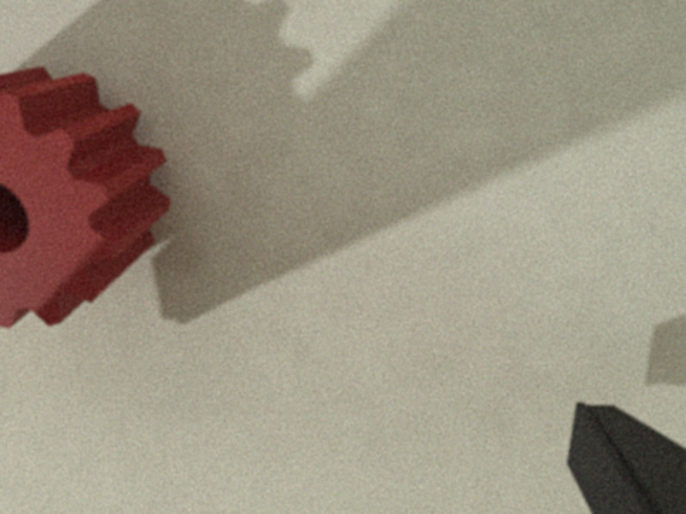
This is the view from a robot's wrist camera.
[request] i need the depth for pixel x=431, y=445
Measure in millimetres. Roughly is fine.
[reply] 117 millimetres
[request] Range to the gear at pixel x=47, y=181? Measure in millimetres. Roughly is fine.
[reply] 82 millimetres
[request] Roughly how far is the gear at pixel x=47, y=181 from pixel x=588, y=394 in the actual scene? Measure in millimetres. Roughly is fine.
[reply] 92 millimetres
